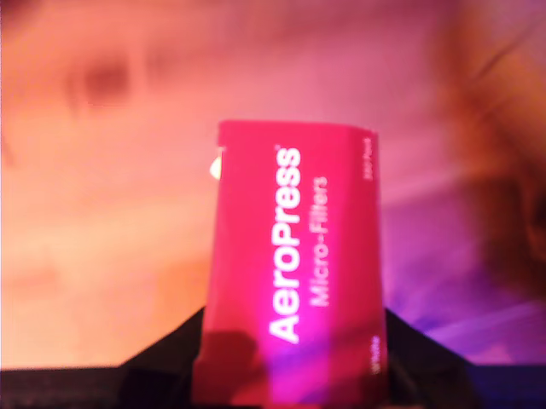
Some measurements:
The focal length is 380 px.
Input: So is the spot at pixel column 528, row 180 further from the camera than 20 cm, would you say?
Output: Yes
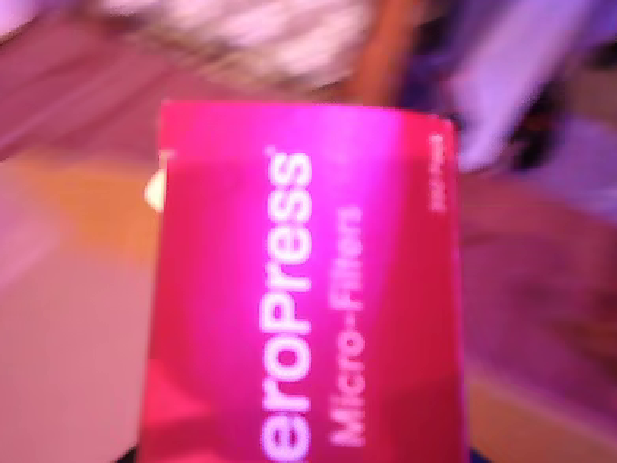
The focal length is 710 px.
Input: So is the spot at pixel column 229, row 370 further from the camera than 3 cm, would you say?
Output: Yes
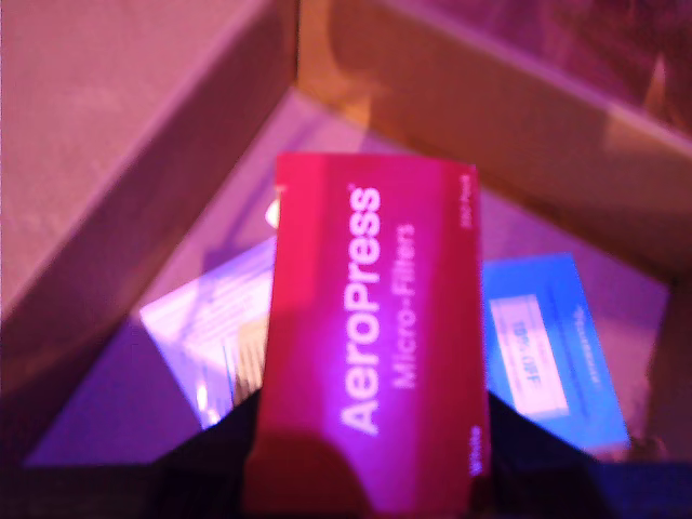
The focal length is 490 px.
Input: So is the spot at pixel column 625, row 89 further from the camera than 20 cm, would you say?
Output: Yes
